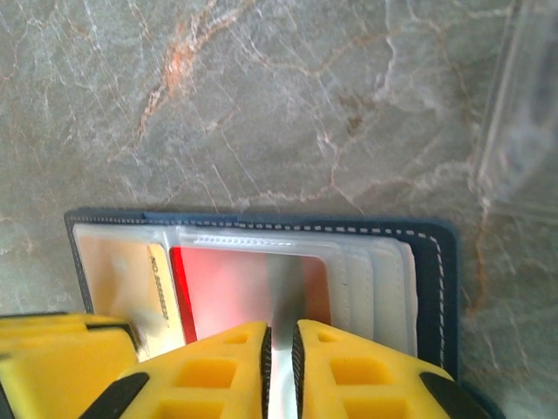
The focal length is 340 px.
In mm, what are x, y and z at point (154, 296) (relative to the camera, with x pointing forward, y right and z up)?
(129, -49, -34)

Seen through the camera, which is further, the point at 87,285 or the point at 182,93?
the point at 87,285

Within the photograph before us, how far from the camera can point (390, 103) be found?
73 mm

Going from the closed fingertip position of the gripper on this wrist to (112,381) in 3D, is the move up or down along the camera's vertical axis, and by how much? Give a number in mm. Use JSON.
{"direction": "down", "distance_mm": 23}

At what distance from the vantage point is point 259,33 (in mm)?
85

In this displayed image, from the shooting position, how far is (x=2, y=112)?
166 millimetres

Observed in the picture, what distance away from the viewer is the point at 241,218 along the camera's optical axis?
103mm

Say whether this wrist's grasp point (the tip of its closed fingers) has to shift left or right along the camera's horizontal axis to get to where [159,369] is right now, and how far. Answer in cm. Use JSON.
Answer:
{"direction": "left", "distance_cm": 2.4}

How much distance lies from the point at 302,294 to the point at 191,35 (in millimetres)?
79

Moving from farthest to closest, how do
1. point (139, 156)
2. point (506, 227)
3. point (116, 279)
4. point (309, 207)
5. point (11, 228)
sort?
point (11, 228), point (116, 279), point (139, 156), point (309, 207), point (506, 227)

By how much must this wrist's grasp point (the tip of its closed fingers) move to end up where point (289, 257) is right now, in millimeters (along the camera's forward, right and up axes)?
(1, 2, 21)

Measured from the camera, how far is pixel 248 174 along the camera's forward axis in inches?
3.85

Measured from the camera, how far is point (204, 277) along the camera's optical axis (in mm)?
112

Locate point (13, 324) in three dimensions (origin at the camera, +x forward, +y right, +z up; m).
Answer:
(0.133, -0.106, -0.046)

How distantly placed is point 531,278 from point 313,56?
0.067 m

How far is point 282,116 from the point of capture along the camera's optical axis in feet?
0.288

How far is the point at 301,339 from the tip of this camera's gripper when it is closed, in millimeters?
15

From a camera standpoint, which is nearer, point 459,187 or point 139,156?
point 459,187

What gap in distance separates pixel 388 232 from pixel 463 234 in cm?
1.6

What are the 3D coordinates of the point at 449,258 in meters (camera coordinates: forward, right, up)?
(0.075, 0.037, -0.011)

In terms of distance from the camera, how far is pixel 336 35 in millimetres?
75

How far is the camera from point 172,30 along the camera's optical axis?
0.324 ft

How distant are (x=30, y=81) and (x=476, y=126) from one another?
6.71 inches

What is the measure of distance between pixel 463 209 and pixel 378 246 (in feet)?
0.067

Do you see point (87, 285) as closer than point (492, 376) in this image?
No

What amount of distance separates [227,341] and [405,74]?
0.070m

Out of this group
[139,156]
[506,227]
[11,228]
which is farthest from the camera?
[11,228]
